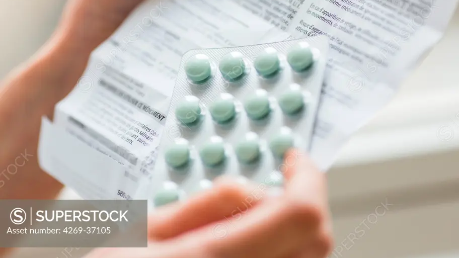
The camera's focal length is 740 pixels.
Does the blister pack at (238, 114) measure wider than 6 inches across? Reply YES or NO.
NO.
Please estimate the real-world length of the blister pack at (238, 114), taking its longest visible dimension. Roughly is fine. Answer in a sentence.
I'd put the blister pack at (238, 114) at 4 inches.
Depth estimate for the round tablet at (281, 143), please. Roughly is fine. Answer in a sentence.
I'd say 11 inches.
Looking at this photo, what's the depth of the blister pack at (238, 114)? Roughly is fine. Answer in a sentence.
It's roughly 12 inches from the lens.
